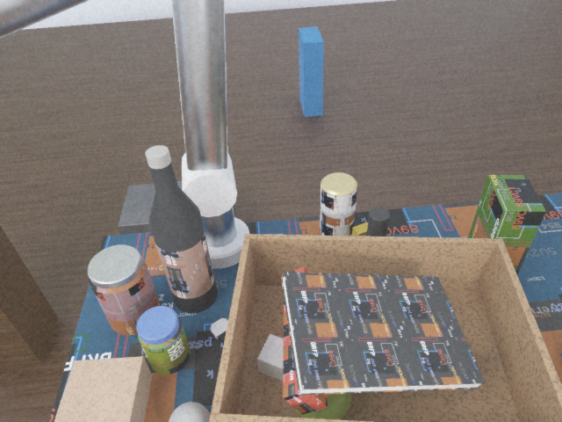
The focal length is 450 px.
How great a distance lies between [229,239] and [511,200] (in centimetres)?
47.2

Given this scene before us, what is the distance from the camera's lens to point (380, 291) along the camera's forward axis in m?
0.62

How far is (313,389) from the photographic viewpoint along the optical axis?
504 millimetres

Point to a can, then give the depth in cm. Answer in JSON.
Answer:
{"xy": [337, 204], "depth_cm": 81.1}

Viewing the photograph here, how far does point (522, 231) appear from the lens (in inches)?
27.62

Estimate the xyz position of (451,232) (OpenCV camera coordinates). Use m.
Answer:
(0.331, 0.042, 0.882)

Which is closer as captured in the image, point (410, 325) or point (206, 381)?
point (410, 325)

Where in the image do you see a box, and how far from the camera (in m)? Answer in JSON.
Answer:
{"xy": [508, 214], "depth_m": 0.682}

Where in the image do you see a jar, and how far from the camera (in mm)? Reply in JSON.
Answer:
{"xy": [163, 339], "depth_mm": 628}

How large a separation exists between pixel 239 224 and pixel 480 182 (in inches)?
75.33

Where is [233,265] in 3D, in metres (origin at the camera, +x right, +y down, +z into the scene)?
(-0.088, 0.100, 0.838)

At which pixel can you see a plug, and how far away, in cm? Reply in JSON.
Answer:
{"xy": [219, 329], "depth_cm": 73.0}

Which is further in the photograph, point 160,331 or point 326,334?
point 160,331

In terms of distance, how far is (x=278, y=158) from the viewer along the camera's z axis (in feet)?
8.71

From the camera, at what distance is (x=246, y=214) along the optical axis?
2.30 metres

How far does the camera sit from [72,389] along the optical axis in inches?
24.18

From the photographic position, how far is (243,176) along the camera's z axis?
2.54m

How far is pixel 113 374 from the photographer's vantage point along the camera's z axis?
62.9 cm

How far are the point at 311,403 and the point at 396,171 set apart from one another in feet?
6.91

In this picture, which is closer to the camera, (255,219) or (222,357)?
(222,357)

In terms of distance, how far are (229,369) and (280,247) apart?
0.22 m
